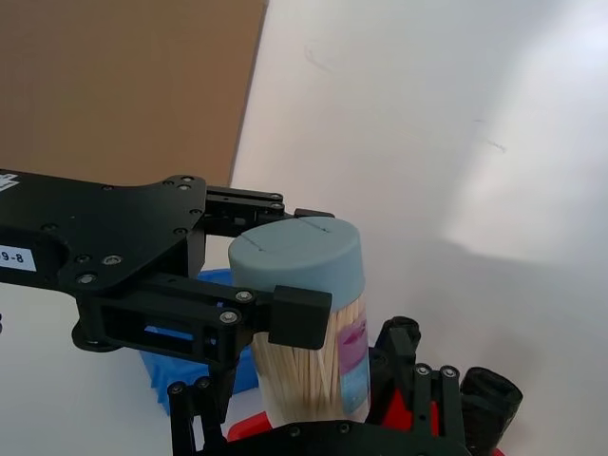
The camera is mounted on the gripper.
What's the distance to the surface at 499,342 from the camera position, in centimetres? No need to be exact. 46 centimetres
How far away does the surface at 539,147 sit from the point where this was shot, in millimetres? 421 millimetres
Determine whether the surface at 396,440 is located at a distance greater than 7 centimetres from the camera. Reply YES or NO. YES
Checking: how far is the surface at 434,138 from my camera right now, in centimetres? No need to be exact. 52 centimetres
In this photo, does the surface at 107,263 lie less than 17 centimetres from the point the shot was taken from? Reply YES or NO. YES
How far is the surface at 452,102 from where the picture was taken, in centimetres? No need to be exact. 50 centimetres
